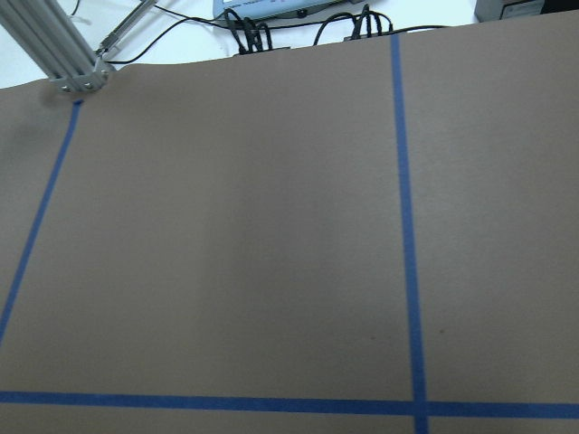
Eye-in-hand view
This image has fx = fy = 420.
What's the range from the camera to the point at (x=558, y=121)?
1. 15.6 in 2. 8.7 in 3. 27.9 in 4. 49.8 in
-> 1.
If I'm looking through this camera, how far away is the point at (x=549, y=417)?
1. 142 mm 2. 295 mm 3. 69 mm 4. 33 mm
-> 2.
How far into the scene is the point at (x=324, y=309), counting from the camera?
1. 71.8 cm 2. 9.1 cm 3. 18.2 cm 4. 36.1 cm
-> 4.
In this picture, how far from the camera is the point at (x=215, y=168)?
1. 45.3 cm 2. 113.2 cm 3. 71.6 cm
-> 1.
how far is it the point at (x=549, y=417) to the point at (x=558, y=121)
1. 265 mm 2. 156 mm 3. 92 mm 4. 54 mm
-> 1.
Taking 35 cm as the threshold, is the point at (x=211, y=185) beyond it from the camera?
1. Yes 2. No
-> 1.
